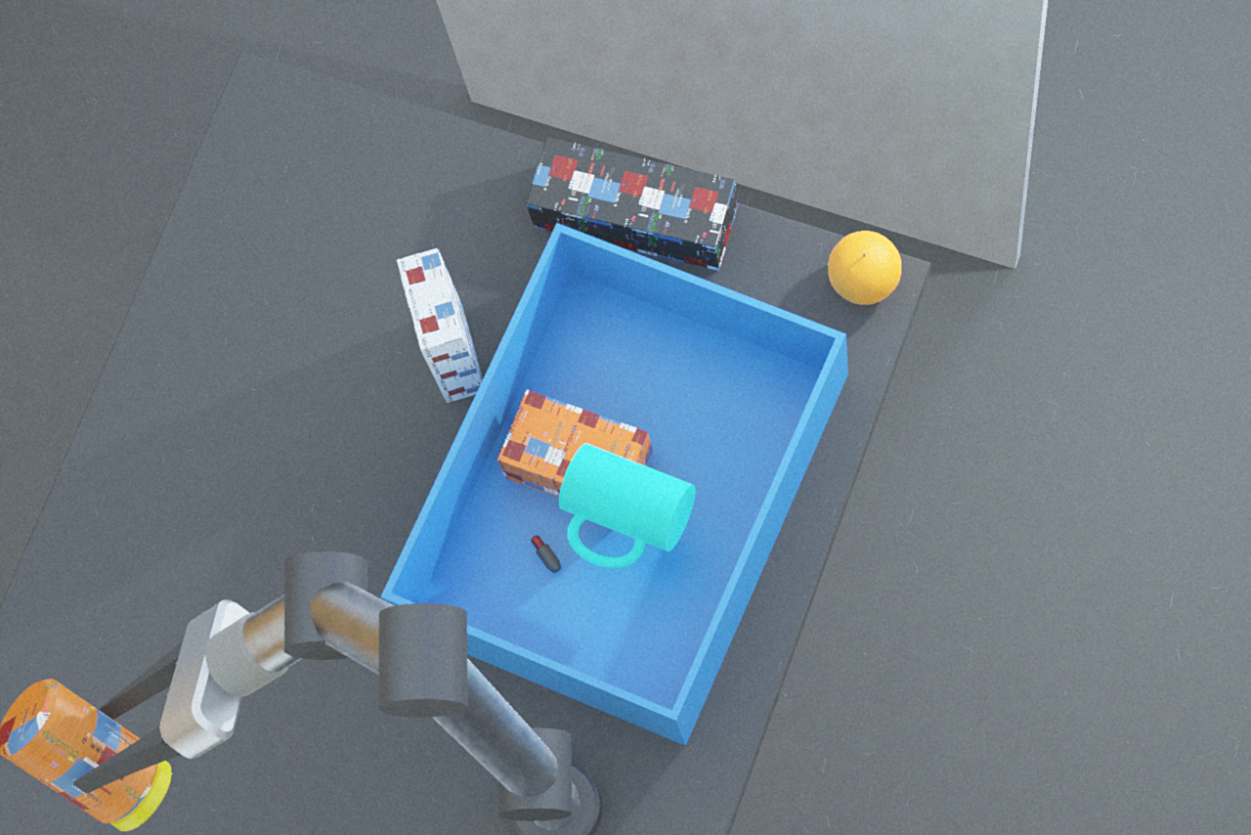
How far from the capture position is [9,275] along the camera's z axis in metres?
3.935

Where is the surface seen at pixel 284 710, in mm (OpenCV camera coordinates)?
(-328, 282, 2799)

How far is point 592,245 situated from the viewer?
2790 mm

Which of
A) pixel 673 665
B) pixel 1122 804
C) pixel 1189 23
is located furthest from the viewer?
pixel 1189 23

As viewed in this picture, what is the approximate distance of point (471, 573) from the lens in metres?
2.820

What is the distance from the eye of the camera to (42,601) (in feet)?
9.365

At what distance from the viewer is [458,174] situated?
2950 mm

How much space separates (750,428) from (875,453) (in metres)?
0.934

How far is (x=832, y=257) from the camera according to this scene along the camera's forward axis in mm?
2835

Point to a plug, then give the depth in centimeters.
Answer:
[546,554], 280.4 centimeters

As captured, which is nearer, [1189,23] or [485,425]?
[485,425]

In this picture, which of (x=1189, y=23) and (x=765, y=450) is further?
(x=1189, y=23)

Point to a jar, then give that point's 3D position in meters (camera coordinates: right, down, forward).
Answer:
(75, 748), at (-0.451, 0.272, 2.386)

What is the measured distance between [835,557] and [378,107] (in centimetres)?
102.7

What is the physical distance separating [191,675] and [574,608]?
22.23 inches

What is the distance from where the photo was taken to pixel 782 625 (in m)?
2.780

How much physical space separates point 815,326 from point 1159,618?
108.9cm

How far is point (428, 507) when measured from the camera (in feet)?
8.929

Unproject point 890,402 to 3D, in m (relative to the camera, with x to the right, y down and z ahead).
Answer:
(0.344, -0.020, 3.768)
